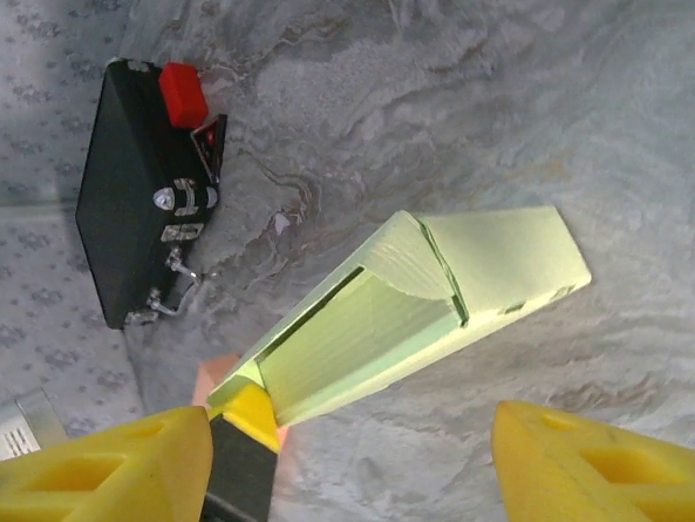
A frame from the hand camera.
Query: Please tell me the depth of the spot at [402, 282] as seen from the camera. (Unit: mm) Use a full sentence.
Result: From where the picture was taken, the spot at [402, 282] is about 144 millimetres away.
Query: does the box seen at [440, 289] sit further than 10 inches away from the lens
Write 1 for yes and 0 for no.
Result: 0
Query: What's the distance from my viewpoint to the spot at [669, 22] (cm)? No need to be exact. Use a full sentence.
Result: Seen from the camera, the spot at [669, 22] lies at a depth of 18 centimetres.
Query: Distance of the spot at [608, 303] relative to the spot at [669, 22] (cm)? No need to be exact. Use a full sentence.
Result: distance from the spot at [669, 22] to the spot at [608, 303] is roughly 12 centimetres
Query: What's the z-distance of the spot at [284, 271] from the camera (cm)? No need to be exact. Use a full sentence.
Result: From where the picture was taken, the spot at [284, 271] is about 41 centimetres away.
